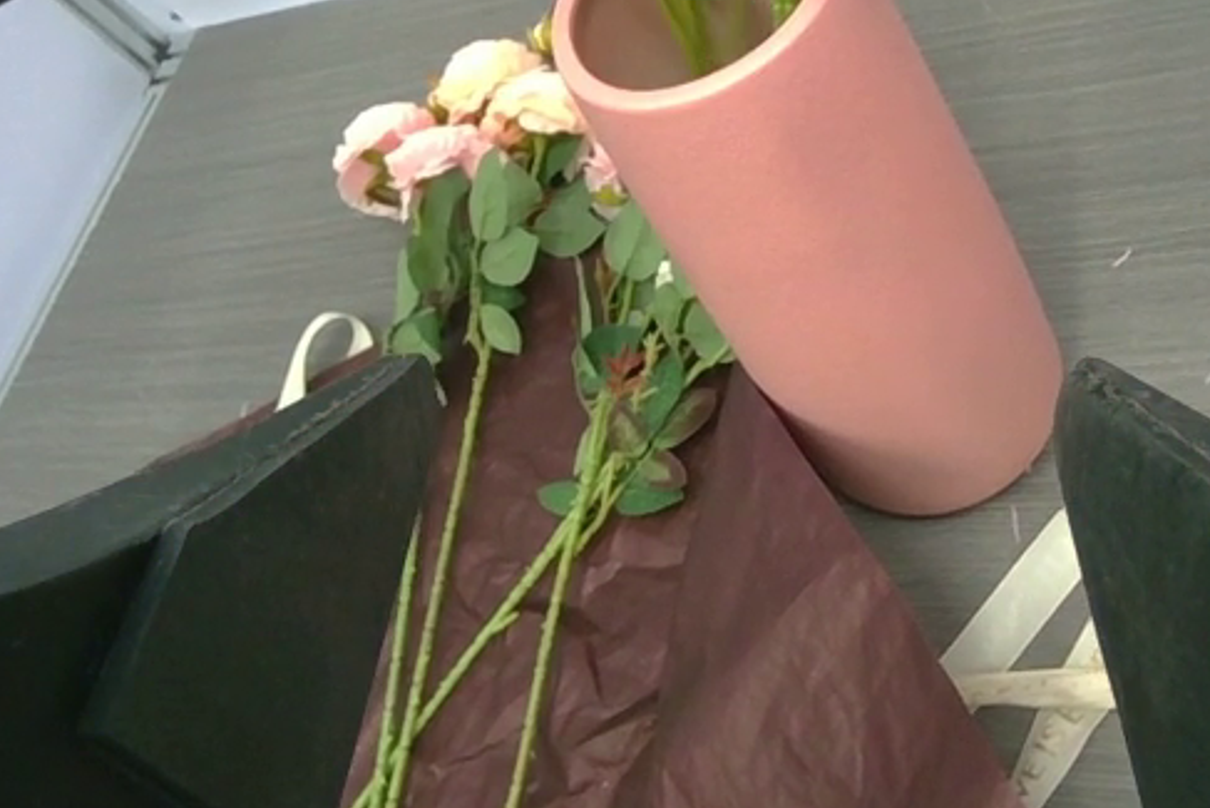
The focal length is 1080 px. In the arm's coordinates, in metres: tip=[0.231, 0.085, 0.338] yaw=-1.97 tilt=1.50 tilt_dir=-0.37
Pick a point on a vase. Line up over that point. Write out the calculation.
Vase: pixel (796, 162)
Where the gripper would land: (1071, 778)
Gap right in the image ≈ -0.019 m
Gap up in the image ≈ 0.114 m
Image right, in the arm's axes = (cos(yaw), sin(yaw)) = (cos(-1.97), sin(-1.97)) = (-0.389, -0.921)
Image up, in the arm's axes = (-sin(yaw), cos(yaw)) = (0.921, -0.389)
Move = gap right × image right + gap up × image up = -0.019 × (-0.389, -0.921) + 0.114 × (0.921, -0.389) = (0.112, -0.027) m
Target = tip + move = (0.231, 0.085) + (0.112, -0.027) = (0.343, 0.058) m
Length of the move = √(0.112² + (-0.027)²) = 0.115 m
Lined up before moving (within 0.02 m)? 0.115 ≥ 0.02, so no
